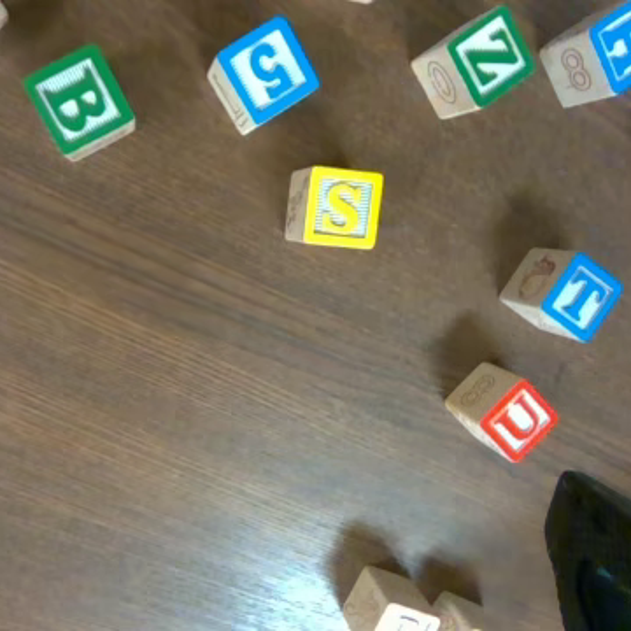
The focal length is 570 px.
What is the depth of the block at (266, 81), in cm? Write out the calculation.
True size: about 3.0 cm
Edges: (241, 39), (283, 110)
Apparent size = sqrt((283 - 241)^2 + (110 - 39)^2) = 82 px
Distance from the camera = focal length * true size / apparent size = 570 * 3.0 / 82 = 20.9 cm
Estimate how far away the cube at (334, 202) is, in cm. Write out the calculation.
True size: about 2.9 cm
Edges: (329, 244), (338, 169)
Apparent size = sqrt((338 - 329)^2 + (244 - 169)^2) = 76 px
Distance from the camera = focal length * true size / apparent size = 570 * 2.9 / 76 = 21.8 cm
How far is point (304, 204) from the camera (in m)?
0.228
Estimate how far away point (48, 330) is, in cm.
24.8
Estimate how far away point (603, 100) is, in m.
0.269
